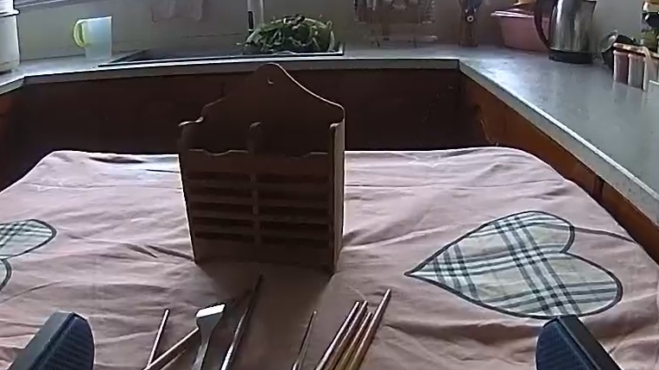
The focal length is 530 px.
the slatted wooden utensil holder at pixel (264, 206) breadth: 15 centimetres
